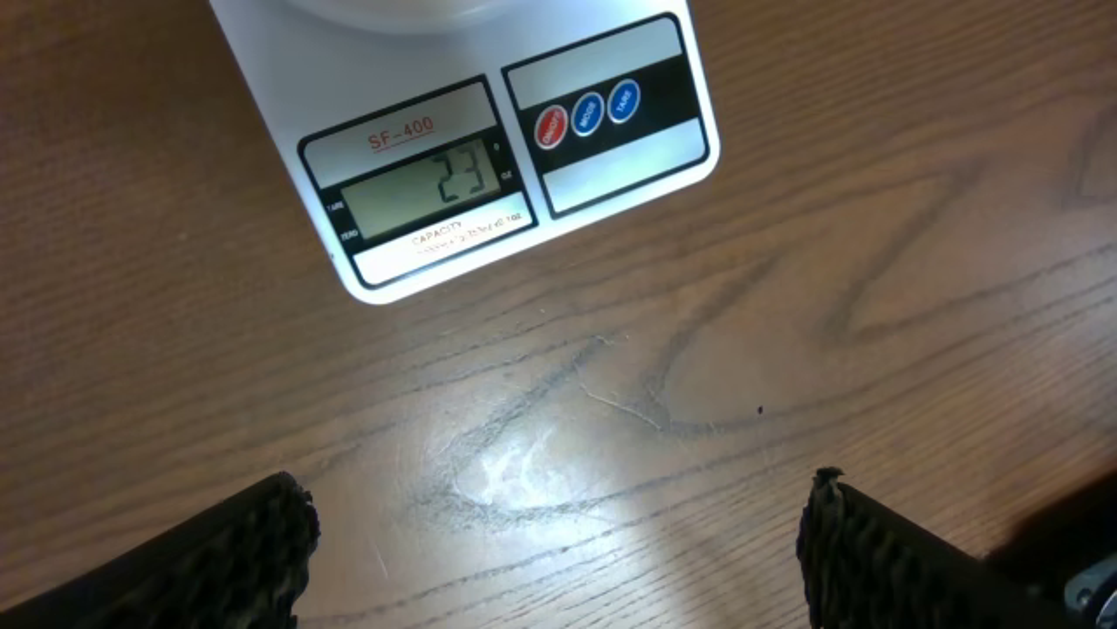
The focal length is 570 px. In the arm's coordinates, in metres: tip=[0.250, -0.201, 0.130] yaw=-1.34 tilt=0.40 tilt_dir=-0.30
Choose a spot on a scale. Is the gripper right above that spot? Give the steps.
Scale: at (472, 137)
Where the gripper would land: (488, 360)
Error right in the picture ≈ -0.007 m
Error up in the picture ≈ 0.083 m
Picture right, in the arm's axes = (cos(yaw), sin(yaw)) = (cos(-1.34), sin(-1.34)) = (0.229, -0.973)
Picture up, in the arm's axes = (-sin(yaw), cos(yaw)) = (0.973, 0.229)
Move = error right · picture right + error up · picture up = -0.007 · (0.229, -0.973) + 0.083 · (0.973, 0.229) = (0.079, 0.026) m
New position = tip + move = (0.250, -0.201) + (0.079, 0.026) = (0.329, -0.175) m
Length of the move = √(0.079² + 0.026²) = 0.083 m
Lined up (within 0.02 m)? 0.083 ≥ 0.02, so no
